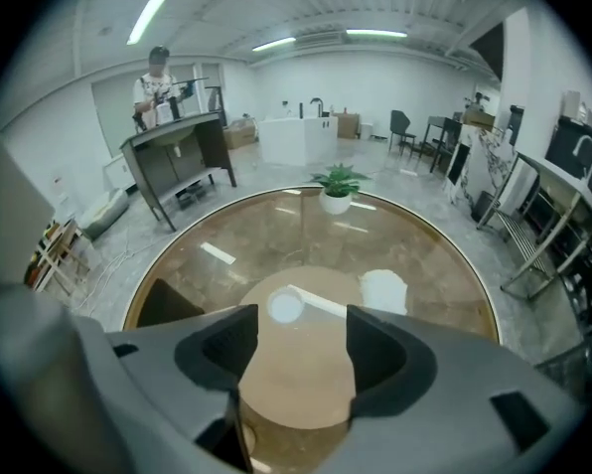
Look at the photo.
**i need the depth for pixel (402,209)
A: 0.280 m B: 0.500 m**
A

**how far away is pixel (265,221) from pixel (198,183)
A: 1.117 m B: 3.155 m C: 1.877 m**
C

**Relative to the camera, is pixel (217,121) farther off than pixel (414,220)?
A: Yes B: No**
A

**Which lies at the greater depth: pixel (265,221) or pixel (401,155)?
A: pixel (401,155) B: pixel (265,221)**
A

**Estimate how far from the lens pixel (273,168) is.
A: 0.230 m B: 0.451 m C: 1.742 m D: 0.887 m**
C

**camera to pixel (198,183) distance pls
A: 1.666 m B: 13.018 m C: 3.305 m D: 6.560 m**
A

